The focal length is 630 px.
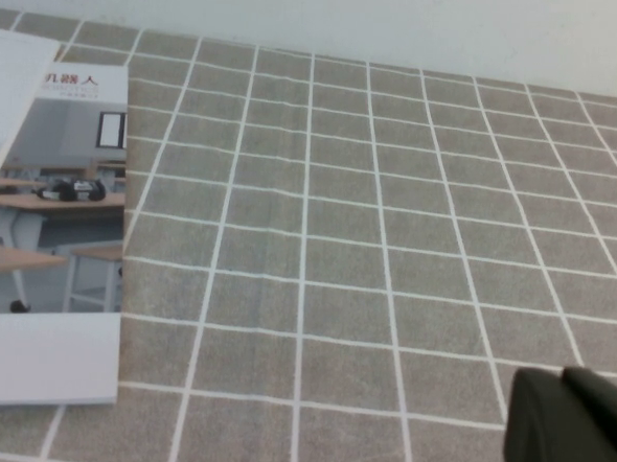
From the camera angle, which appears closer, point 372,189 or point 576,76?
point 372,189

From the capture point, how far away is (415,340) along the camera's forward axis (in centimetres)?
33.2

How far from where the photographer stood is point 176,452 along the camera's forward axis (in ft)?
0.849

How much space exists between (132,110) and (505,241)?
0.887 feet

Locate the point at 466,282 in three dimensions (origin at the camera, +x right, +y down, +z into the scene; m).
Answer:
(0.093, 0.031, 0.374)

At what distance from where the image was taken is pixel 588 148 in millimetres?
530

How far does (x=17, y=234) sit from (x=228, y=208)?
0.385ft

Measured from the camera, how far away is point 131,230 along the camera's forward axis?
1.165ft

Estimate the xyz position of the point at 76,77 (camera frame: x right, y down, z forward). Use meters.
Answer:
(-0.165, -0.109, 0.456)

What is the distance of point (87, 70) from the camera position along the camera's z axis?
467 mm

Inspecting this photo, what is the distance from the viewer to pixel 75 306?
0.300 meters

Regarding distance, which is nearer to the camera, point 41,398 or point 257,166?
point 41,398

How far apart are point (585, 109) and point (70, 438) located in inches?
20.43

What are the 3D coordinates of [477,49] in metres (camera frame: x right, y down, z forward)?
(0.152, -0.163, 0.579)

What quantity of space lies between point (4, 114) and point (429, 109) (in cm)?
32.2

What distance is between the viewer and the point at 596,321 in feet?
1.211

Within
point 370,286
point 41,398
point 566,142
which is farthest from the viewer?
point 566,142

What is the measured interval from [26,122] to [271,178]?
157 mm

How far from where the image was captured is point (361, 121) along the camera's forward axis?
498mm

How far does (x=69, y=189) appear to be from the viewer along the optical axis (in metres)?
0.363

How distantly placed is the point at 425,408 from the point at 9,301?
0.655 feet

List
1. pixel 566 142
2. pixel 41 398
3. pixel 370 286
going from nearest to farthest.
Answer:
1. pixel 41 398
2. pixel 370 286
3. pixel 566 142

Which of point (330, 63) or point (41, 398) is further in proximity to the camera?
point (330, 63)
